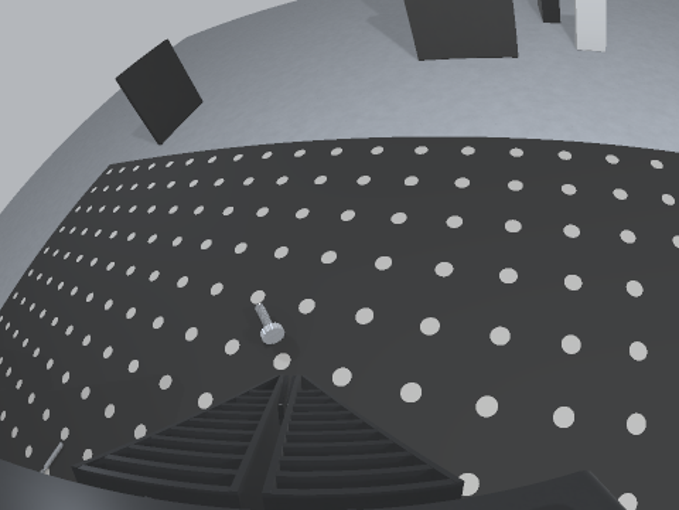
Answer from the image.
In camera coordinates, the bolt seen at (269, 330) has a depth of 22.2 centimetres.
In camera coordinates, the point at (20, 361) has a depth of 30.2 centimetres.
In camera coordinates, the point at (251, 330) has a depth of 24.4 centimetres.
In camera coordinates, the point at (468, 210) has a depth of 25.4 centimetres.
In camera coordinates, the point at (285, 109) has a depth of 192.4 centimetres.
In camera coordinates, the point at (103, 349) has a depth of 27.5 centimetres.
